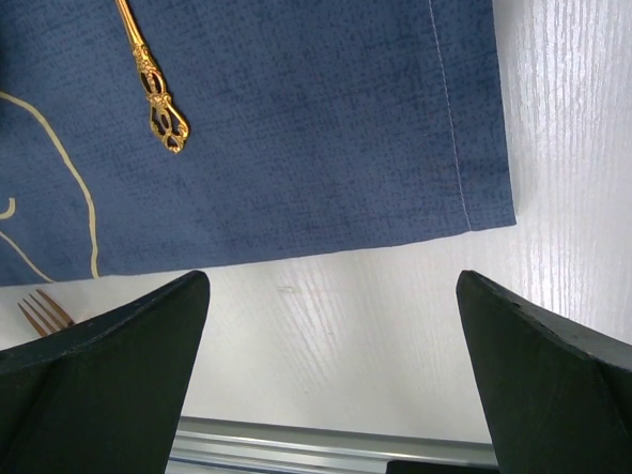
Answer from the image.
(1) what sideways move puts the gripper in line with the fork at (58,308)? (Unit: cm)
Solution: Looks like 22.6 cm left.
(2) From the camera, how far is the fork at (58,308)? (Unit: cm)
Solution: It's roughly 33.6 cm from the lens.
